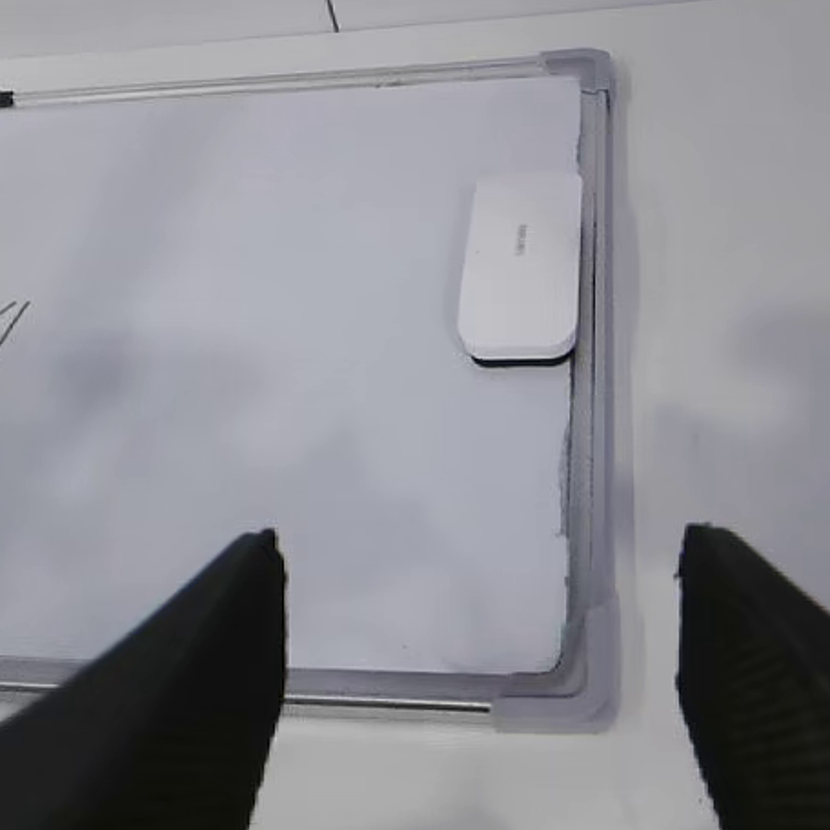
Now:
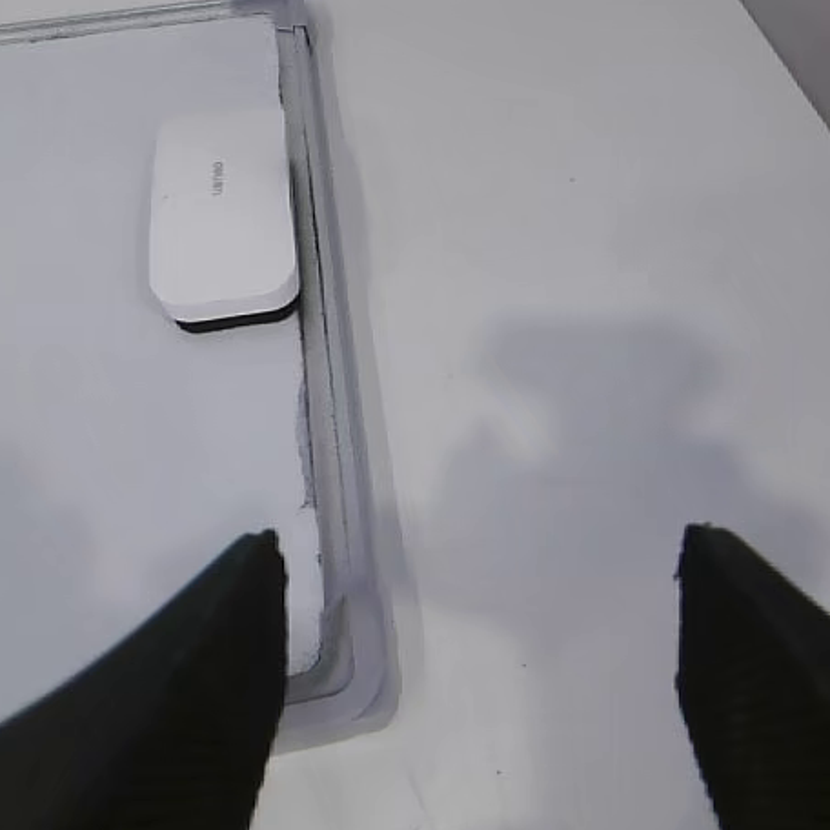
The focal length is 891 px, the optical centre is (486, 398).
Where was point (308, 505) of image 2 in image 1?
[562, 533]
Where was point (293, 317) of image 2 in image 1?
[567, 364]
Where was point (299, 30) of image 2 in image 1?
[601, 93]
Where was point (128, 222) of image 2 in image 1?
[441, 263]
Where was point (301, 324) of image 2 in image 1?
[572, 371]
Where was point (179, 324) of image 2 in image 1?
[473, 360]
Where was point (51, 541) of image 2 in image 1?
[364, 524]
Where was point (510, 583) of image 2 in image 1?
hidden
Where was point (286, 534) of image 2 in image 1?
[542, 554]
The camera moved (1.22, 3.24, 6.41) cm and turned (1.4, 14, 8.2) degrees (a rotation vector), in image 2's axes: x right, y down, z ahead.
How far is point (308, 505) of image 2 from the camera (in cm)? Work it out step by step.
Same point in image 1: (562, 533)
Lens distortion: small
Corrected for the turn = (562, 533) rotated by (-1.4, -14, -8.2) degrees = (364, 560)
Disparity in x = 364 - 308 = 56 px
Pixels from centre = 364 - 486 = -122 px
Depth = (focal length × move right - pixels from centre × move ahead) / disparity = (891 × 1.22 - (-122) × 6.41) / 56 = (1087.02 - (-782.02)) / 56 = 1869.04 / 56 = 33.4 cm
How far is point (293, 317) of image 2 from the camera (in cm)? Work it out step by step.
Same point in image 1: (567, 364)
Lens distortion: small
Corrected for the turn = (567, 364) rotated by (-1.4, -14, -8.2) degrees = (345, 390)
Disparity in y = 390 - 317 = 73 px
Pixels from centre = 390 - 398 = -8 px
Depth = (focal length × move down - pixels from centre × move ahead) / disparity = (891 × 3.24 - (-8) × 6.41) / 73 = (2886.84 - (-51.28)) / 73 = 2938.12 / 73 = 40.2 cm
